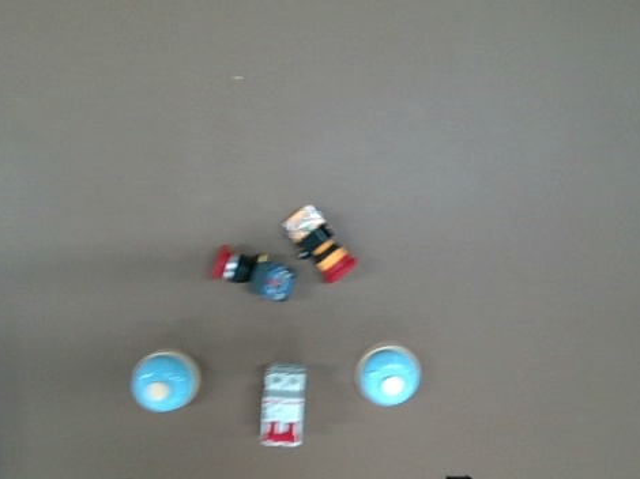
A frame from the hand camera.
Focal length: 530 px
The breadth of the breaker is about 4 cm.
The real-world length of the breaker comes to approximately 8 cm.
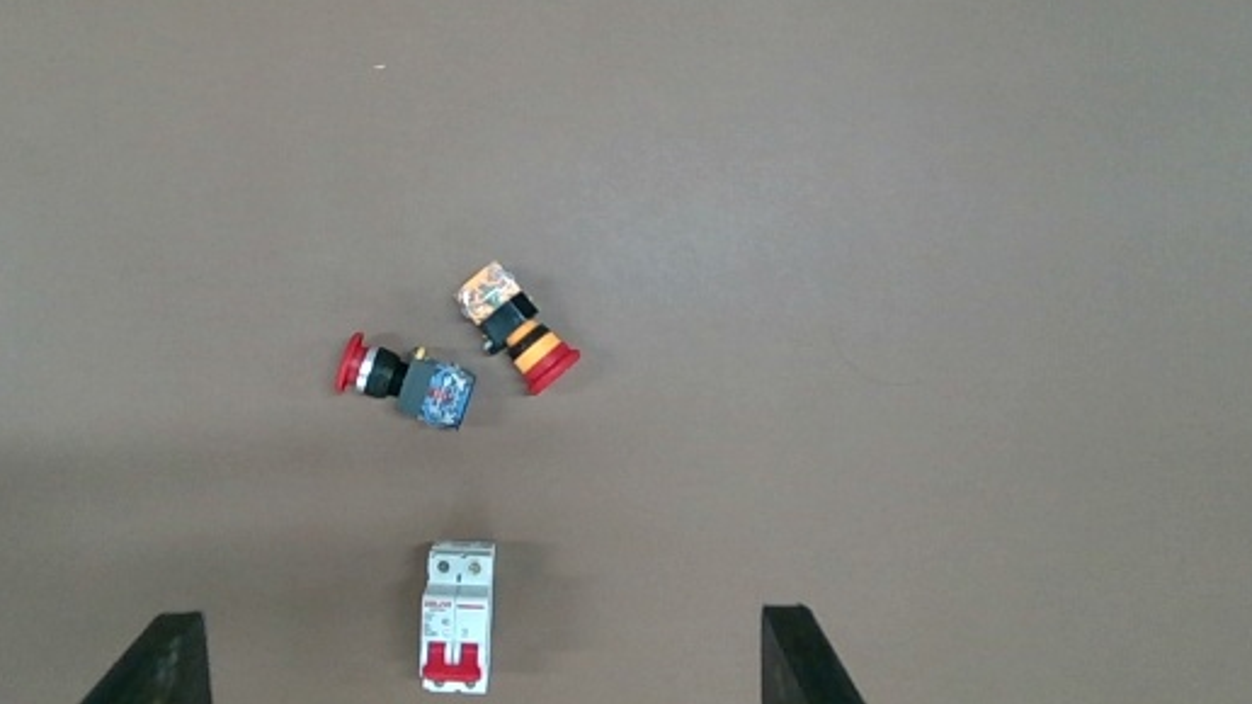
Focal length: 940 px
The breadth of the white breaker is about 4 cm.
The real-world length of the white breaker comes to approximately 8 cm.
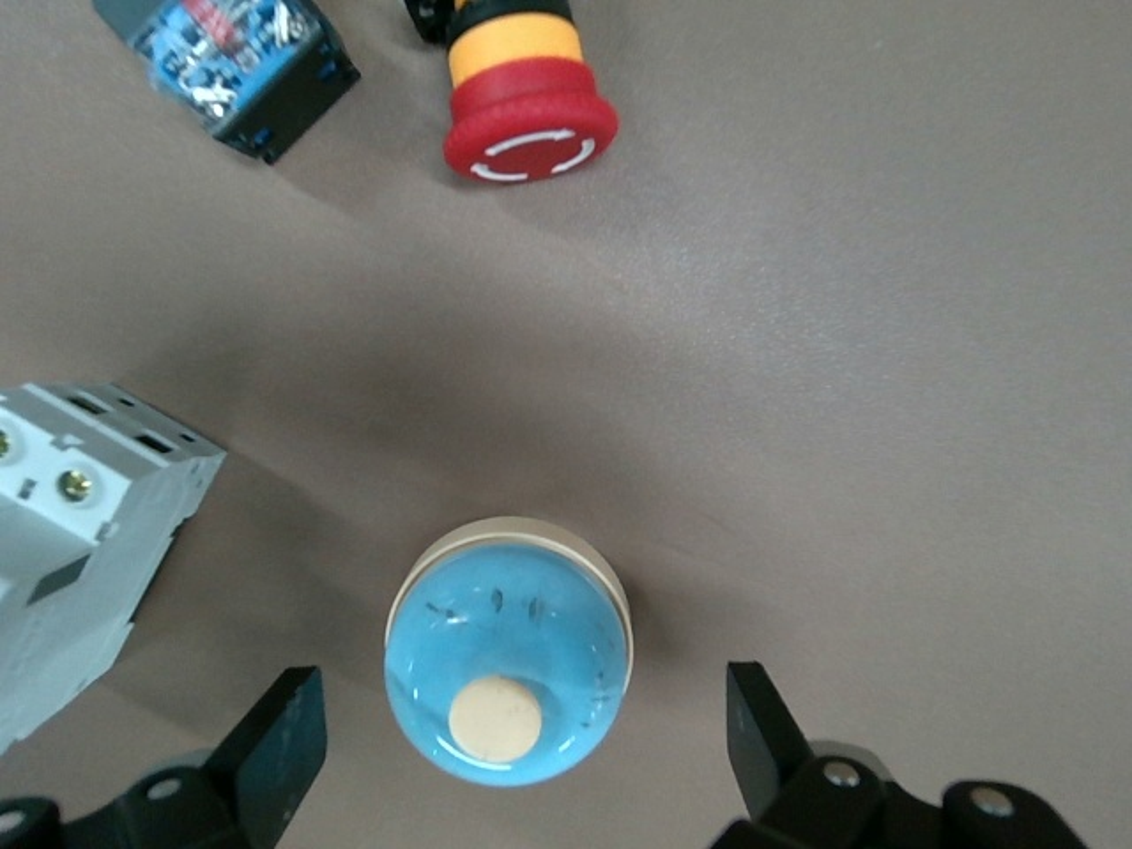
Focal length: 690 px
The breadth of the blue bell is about 6 cm.
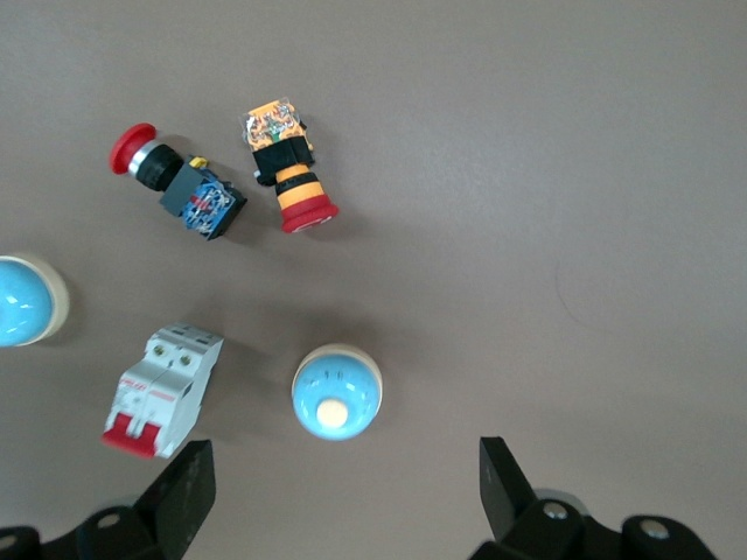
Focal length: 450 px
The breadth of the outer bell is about 6 cm.
